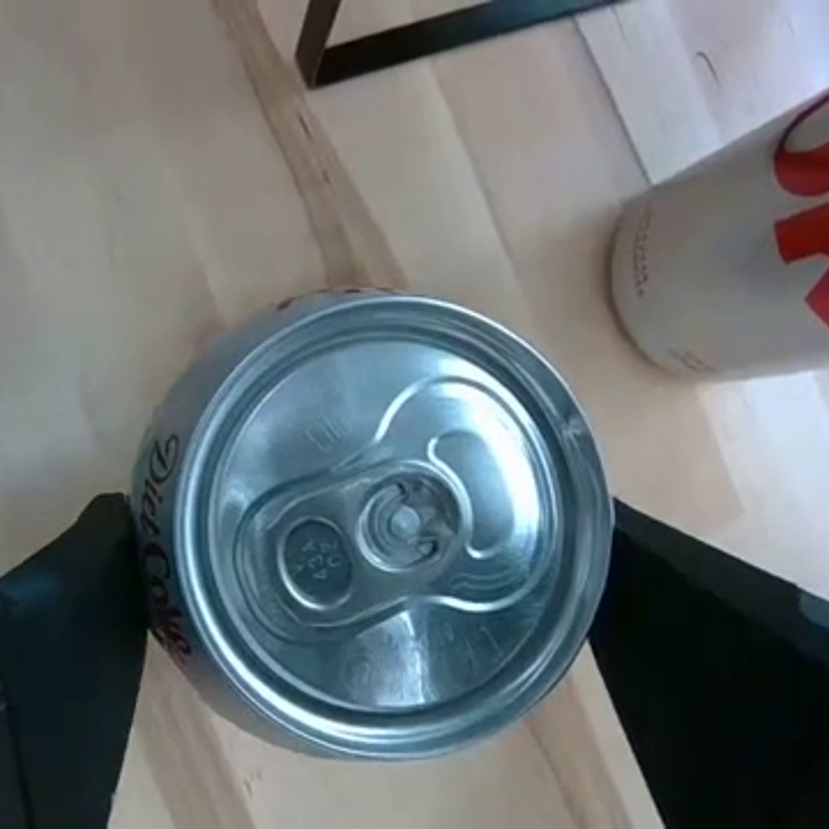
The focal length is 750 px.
vertical offset of the Diet Coke can @ [800, 219] from the tool axis in the gripper's own frame in mm?
38 up
Distance, please: fingertips to the silver-topped can @ [374, 553]. In mm, please.
20
left or right of the gripper, the Diet Coke can @ [800, 219]?
right
Still short of the Diet Coke can @ [800, 219] after the jaws advance 100 mm straight ahead? True or false?
False.
